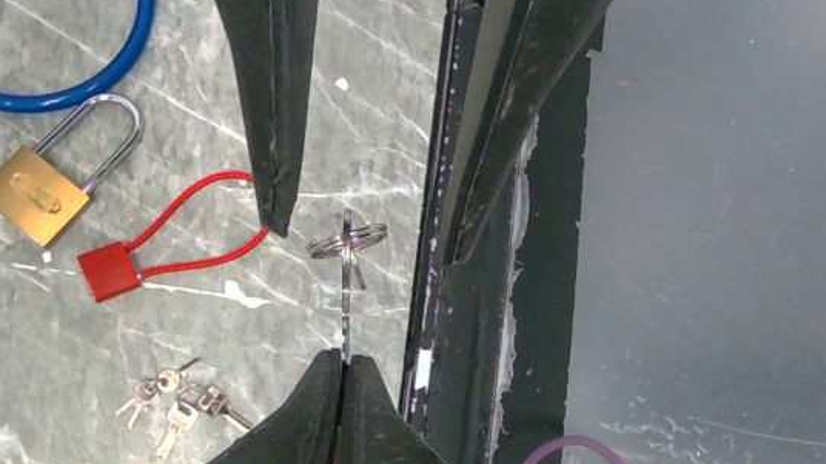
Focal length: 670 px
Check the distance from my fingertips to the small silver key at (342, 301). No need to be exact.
The small silver key at (342, 301) is 33 cm away.
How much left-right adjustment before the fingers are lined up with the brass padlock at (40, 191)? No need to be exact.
Should be 22 cm left.
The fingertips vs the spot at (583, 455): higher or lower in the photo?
The fingertips are higher in the photo.
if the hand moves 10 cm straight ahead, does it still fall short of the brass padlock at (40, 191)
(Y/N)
Y
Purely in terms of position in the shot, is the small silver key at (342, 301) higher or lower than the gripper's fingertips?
In the shot, the small silver key at (342, 301) appears higher than the gripper's fingertips.
